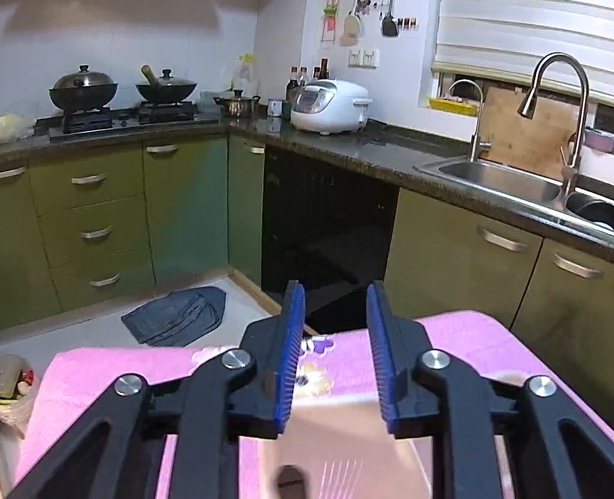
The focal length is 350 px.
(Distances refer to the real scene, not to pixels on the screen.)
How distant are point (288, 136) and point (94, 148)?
749mm

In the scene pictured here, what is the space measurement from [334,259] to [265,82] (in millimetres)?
1284

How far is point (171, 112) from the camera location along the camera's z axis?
1.457 metres

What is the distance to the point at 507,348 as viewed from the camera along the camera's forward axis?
40.1 centimetres

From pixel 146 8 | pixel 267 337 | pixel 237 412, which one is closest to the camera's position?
pixel 237 412

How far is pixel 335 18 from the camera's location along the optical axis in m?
1.532

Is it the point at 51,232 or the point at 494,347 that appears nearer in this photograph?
the point at 494,347

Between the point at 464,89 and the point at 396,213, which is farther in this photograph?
the point at 464,89

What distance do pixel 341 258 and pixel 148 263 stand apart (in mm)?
885

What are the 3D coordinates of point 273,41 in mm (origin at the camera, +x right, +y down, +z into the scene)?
(-216, -1197, 1791)

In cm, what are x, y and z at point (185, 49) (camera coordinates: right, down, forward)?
(-70.0, -107.9, 165.3)

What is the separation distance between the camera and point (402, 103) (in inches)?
56.04

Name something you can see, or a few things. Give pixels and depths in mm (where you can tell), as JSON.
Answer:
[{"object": "pink cloth", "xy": [464, 335], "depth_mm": 431}, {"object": "grey rag", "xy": [177, 315], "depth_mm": 1512}, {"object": "tall faucet", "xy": [584, 107], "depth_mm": 768}, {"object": "waste bag", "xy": [8, 390]}, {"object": "white plastic utensil basket", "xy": [338, 479]}]

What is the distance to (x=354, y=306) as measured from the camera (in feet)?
3.878

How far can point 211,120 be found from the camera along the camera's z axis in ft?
4.884

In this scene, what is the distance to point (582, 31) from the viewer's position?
2.645ft

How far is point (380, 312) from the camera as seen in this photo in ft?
0.332

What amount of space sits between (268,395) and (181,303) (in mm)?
1643
